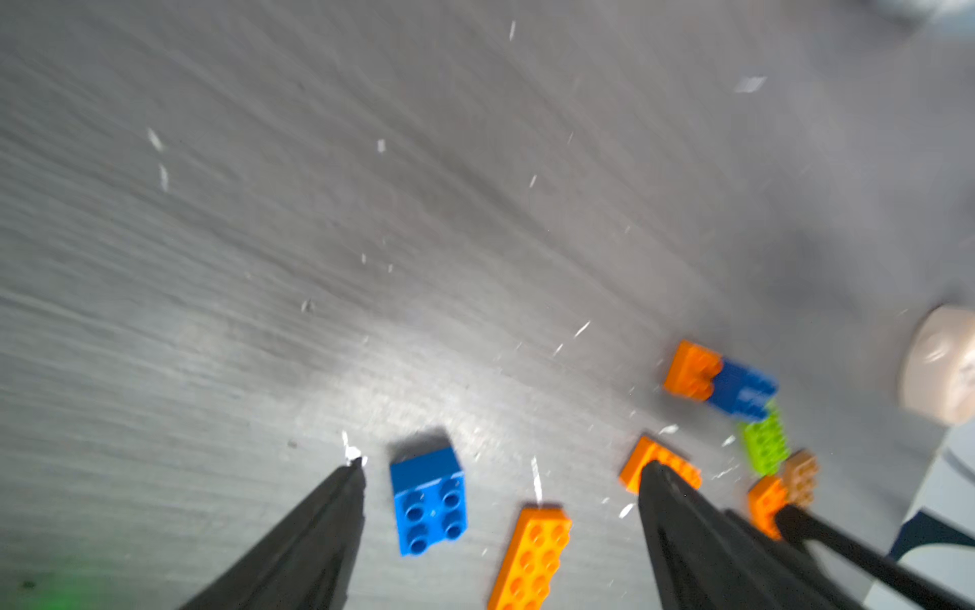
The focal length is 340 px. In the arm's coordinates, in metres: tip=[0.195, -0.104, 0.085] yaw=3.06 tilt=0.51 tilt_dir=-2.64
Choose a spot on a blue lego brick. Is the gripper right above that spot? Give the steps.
Blue lego brick: at (428, 477)
Spot straight below the gripper: (430, 382)
Gap right in the picture ≈ -0.006 m
Gap up in the picture ≈ -0.036 m
Picture right, in the arm's axes = (cos(yaw), sin(yaw)) = (cos(3.06), sin(3.06)) = (-0.997, 0.082)
Picture up, in the arm's axes = (-sin(yaw), cos(yaw)) = (-0.082, -0.997)
Move = gap right × picture right + gap up × picture up = -0.006 × (-0.997, 0.082) + (-0.036) × (-0.082, -0.997) = (0.009, 0.035) m
Goal = tip + move = (0.195, -0.104) + (0.009, 0.035) = (0.204, -0.069) m
Distance to move = √(0.009² + 0.035²) = 0.036 m
Lined up (within 0.02 m)? 0.036 ≥ 0.02, so no
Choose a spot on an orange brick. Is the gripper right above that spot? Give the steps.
Orange brick: at (540, 539)
Spot straight below the gripper: (430, 382)
Gap right in the picture ≈ 0.056 m
Gap up in the picture ≈ -0.096 m
Picture right, in the arm's axes = (cos(yaw), sin(yaw)) = (cos(3.06), sin(3.06)) = (-0.997, 0.082)
Picture up, in the arm's axes = (-sin(yaw), cos(yaw)) = (-0.082, -0.997)
Move = gap right × picture right + gap up × picture up = 0.056 × (-0.997, 0.082) + (-0.096) × (-0.082, -0.997) = (-0.048, 0.100) m
Goal = tip + move = (0.195, -0.104) + (-0.048, 0.100) = (0.147, -0.004) m
Distance to move = √((-0.048)² + 0.100²) = 0.111 m
Lined up (within 0.02 m)? 0.111 ≥ 0.02, so no
